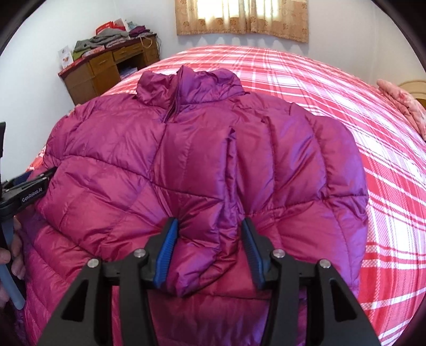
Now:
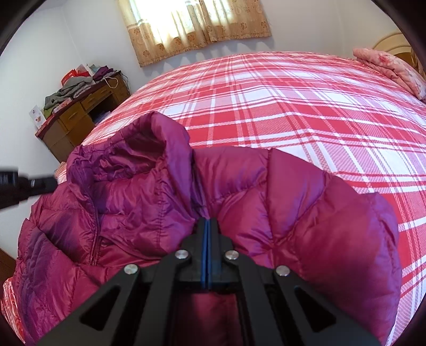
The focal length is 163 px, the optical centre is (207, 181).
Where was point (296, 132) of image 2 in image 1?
[308, 105]
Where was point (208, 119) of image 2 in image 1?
[250, 84]
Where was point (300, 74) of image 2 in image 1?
[322, 80]
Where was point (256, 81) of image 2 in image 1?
[287, 73]
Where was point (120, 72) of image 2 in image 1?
[155, 34]
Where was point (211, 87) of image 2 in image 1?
[251, 66]
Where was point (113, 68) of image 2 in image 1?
[150, 29]
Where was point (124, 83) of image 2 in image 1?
[156, 46]
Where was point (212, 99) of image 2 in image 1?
[253, 74]
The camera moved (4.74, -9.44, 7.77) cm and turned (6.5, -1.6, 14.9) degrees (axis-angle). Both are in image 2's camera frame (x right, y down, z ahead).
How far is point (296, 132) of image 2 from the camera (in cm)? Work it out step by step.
Match in image 1: (308, 105)
Lens distortion: too large to triangulate
Depth by eye ≈ 16.1 cm
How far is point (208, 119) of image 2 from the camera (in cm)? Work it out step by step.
Match in image 1: (250, 84)
Lens distortion: too large to triangulate
Depth by eye ≈ 23.2 cm
